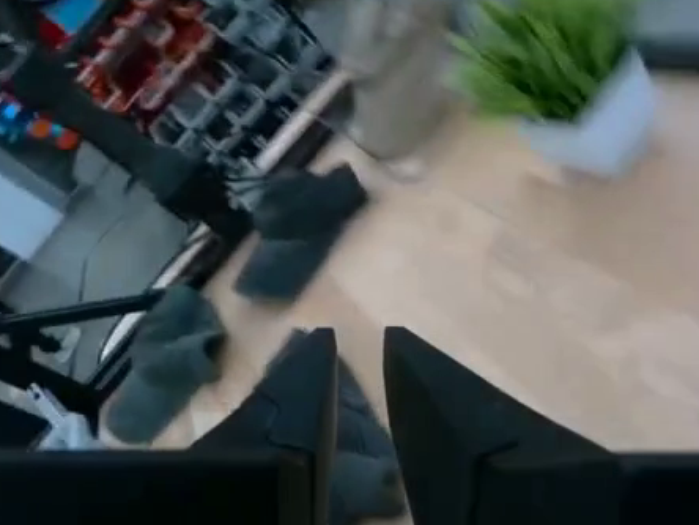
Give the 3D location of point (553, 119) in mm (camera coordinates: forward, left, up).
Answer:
(346, -133, 94)

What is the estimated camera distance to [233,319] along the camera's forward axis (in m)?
0.65

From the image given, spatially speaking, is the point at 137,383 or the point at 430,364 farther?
the point at 137,383

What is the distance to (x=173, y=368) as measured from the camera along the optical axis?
602 millimetres

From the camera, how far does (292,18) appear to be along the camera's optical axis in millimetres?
2294

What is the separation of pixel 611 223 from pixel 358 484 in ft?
0.84

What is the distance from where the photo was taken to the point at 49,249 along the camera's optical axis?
4.88 m

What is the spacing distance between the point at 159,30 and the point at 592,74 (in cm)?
219.0

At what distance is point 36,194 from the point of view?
4.79 meters

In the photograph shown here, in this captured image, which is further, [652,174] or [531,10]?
[652,174]

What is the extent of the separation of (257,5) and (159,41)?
454mm

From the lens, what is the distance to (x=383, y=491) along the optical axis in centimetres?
34.1

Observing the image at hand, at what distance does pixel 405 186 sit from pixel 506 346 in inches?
9.64

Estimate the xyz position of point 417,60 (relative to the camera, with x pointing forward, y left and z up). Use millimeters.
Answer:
(534, -70, 209)

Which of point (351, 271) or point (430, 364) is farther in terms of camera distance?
point (351, 271)

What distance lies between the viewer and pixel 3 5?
39.1 cm

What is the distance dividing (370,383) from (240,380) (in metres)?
0.19

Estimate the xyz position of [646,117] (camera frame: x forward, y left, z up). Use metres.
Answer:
(0.380, -0.211, 0.104)

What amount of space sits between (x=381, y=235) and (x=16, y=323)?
0.52 metres

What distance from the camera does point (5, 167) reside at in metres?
4.64

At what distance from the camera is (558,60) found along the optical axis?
0.33 meters

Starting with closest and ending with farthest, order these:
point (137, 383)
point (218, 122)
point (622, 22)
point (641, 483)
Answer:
point (641, 483) < point (622, 22) < point (137, 383) < point (218, 122)

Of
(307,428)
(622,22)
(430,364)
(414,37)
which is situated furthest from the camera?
(414,37)
